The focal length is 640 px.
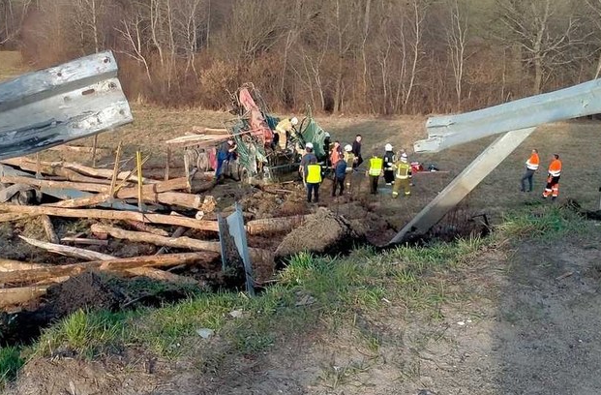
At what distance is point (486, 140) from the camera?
25604 mm

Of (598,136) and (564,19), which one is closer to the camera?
(598,136)

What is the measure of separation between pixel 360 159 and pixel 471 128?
1173 centimetres

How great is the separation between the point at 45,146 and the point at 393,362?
9.86 feet

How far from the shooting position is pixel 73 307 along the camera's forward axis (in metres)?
6.31

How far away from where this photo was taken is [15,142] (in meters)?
4.75

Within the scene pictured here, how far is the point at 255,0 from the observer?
37.9 metres

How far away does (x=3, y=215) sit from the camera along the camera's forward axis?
535 inches

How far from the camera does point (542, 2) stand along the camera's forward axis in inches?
1293

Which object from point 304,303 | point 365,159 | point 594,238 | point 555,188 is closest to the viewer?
point 304,303

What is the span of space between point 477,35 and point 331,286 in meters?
31.6

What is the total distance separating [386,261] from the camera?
5.93m

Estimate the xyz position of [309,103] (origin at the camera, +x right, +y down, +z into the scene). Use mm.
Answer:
(440, -4916, 33777)

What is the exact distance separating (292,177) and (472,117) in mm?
10262

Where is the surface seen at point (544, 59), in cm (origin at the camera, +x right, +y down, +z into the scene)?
(1213, -684, 3273)

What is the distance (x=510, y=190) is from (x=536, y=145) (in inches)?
291

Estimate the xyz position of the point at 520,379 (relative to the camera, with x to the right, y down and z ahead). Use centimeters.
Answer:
(139, 116, 407)

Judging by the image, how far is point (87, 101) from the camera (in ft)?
15.8

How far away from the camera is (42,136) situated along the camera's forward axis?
15.7ft

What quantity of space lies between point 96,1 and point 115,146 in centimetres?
2017

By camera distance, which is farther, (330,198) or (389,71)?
(389,71)

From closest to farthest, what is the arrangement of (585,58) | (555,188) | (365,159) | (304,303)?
(304,303) < (555,188) < (365,159) < (585,58)
